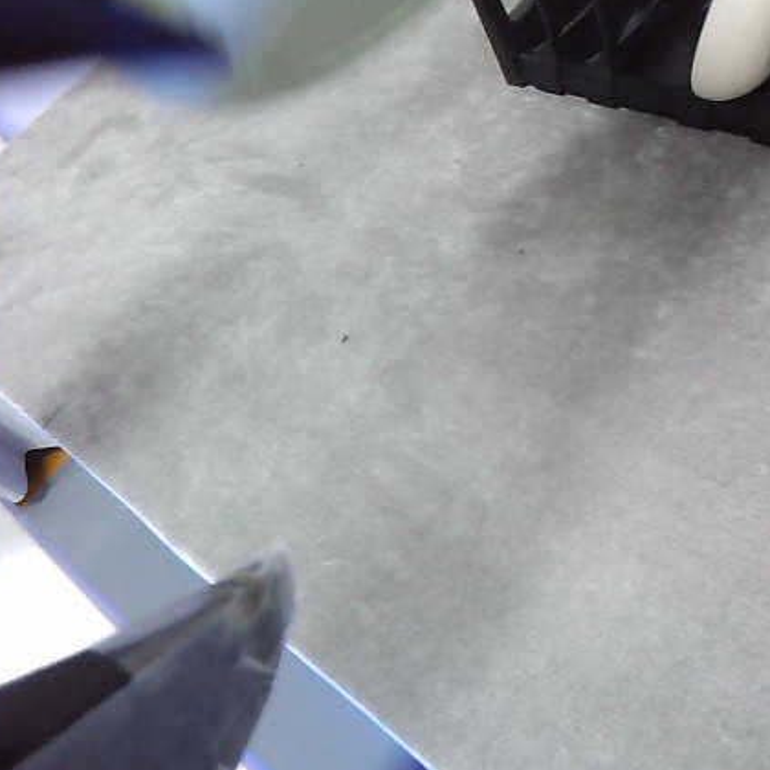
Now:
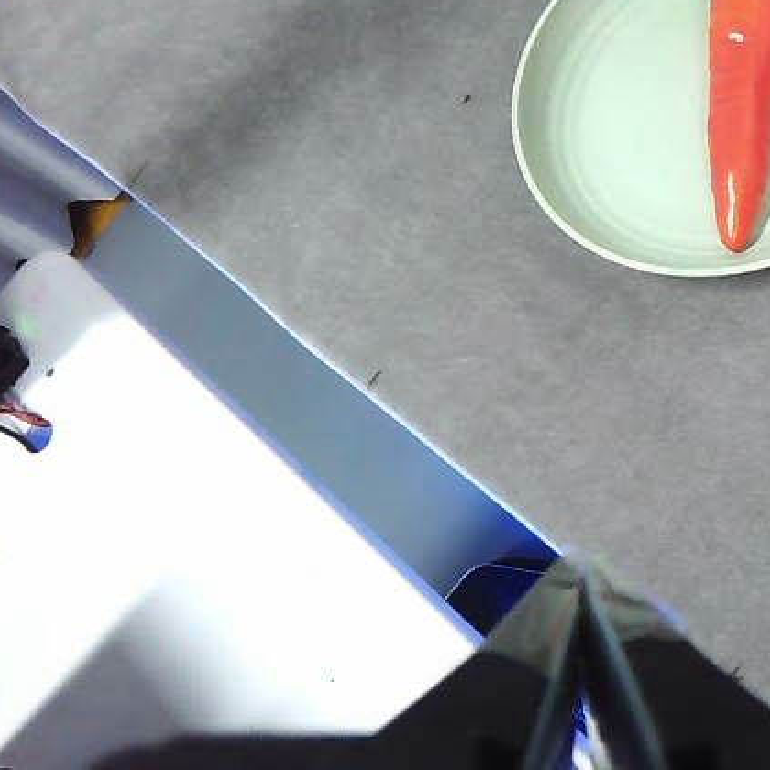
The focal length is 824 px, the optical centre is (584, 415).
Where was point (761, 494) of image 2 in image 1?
[584, 669]
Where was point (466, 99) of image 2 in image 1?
[344, 339]
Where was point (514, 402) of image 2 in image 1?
[368, 599]
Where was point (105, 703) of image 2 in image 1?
out of view
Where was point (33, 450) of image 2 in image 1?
out of view
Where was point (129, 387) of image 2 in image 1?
[18, 610]
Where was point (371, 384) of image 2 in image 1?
hidden
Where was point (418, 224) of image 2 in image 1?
[295, 445]
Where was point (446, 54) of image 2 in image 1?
[329, 303]
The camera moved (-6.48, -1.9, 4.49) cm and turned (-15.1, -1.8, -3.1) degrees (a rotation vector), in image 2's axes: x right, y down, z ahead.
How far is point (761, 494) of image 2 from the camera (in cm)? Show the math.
Same point in image 1: (584, 669)
Lens distortion: small
Without the rotation = (584, 669) rotated by (15.1, 1.8, 3.1) degrees = (602, 445)
Shift in x = 602 - 761 = -159 px
Pixels from centre = 602 - 584 = 18 px
Depth = (focal length * move right - pixels from centre * move ahead) / shift = (824 * (-6.48) - 18 * 4.49) / (-159) = (-5339.52 - 80.82) / (-159) = -5420.34 / (-159) = 34.1 cm
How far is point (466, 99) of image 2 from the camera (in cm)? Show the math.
Same point in image 1: (344, 339)
Lens distortion: small
Without the rotation = (344, 339) rotated by (15.1, 1.8, 3.1) degrees = (368, 98)
Shift in x = 368 - 466 = -98 px
Pixels from centre = 368 - 584 = -216 px
Depth = (focal length * move right - pixels from centre * move ahead) / shift = (824 * (-6.48) - (-216) * 4.49) / (-98) = (-5339.52 - (-969.84)) / (-98) = -4369.68 / (-98) = 44.6 cm
